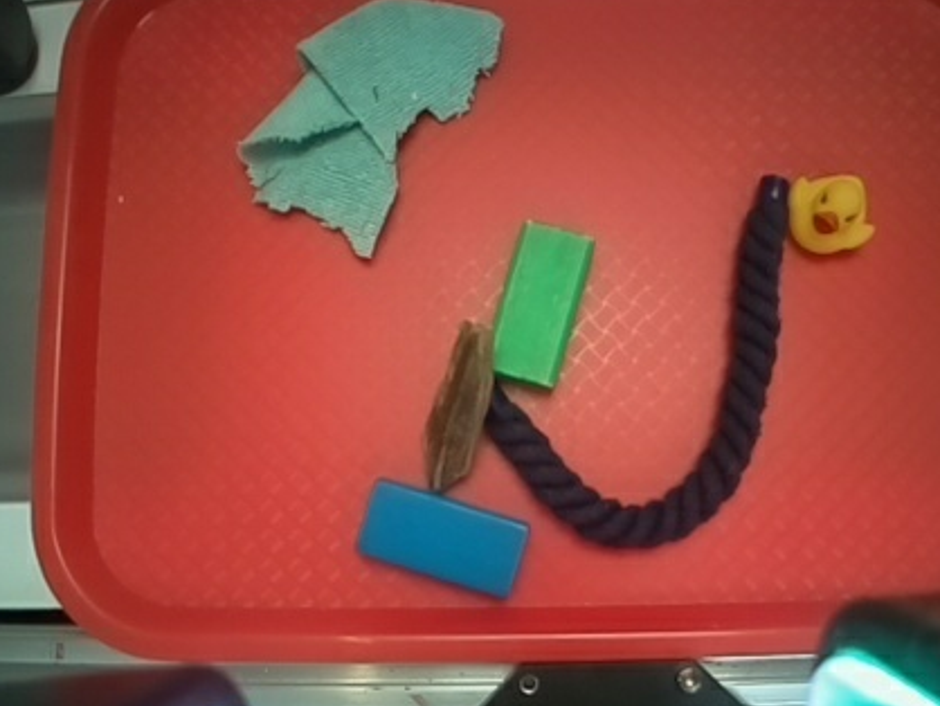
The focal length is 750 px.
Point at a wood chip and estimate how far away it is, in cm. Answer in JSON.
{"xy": [457, 405], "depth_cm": 28.4}
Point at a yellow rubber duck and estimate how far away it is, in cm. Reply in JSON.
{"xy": [833, 212], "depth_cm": 28.4}
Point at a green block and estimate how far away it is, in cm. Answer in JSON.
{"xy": [543, 302], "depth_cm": 28.9}
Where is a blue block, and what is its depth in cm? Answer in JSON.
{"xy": [444, 538], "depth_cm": 28.1}
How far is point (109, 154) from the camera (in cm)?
30.0
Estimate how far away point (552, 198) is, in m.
0.301
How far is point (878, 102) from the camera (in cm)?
30.9
